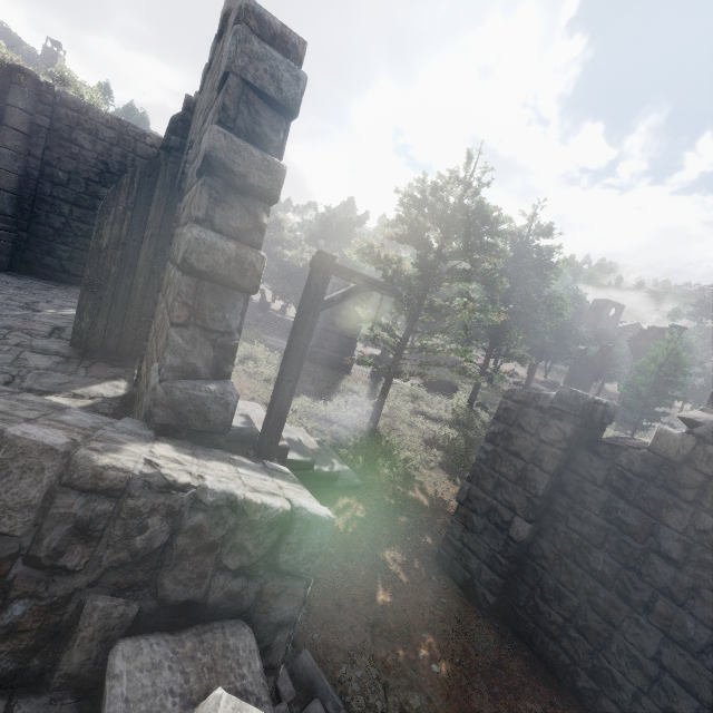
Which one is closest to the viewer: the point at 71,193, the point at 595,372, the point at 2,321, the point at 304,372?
the point at 2,321

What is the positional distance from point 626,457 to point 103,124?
56.1 feet

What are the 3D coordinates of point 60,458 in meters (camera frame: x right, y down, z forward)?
(-1.60, 0.55, 1.92)

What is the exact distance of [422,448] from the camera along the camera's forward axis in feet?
41.0

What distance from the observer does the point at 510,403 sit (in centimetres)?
651

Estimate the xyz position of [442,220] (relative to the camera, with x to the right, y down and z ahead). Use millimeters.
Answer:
(2727, -4310, 11258)

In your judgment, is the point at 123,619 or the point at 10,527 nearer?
the point at 10,527

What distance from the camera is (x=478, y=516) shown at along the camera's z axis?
652 cm

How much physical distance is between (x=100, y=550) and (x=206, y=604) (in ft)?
2.34

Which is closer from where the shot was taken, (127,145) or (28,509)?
(28,509)

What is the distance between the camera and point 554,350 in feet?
155

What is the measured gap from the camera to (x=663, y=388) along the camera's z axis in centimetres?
2273

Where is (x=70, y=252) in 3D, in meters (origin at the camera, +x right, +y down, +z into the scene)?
(-10.07, -3.67, 12.56)

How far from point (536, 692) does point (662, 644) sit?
6.01 ft

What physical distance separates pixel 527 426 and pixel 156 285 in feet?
24.1

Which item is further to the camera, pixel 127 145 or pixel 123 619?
pixel 127 145

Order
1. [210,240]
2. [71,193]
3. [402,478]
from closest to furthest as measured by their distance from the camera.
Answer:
[210,240] < [402,478] < [71,193]

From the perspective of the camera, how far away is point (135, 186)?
6262 mm

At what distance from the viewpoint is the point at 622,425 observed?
108 feet

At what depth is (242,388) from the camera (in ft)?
40.8

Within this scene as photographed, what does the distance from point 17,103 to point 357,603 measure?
1610cm

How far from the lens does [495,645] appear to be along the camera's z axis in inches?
223

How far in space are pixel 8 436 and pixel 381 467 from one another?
30.0ft
